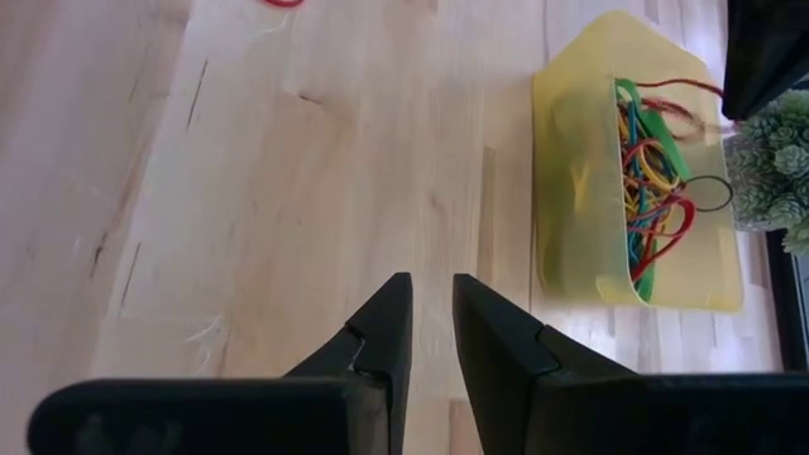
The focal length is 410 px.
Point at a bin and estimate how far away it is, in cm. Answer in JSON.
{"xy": [575, 164], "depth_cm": 25.3}
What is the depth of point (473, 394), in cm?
9.0
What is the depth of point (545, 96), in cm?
28.9
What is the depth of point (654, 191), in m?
0.266
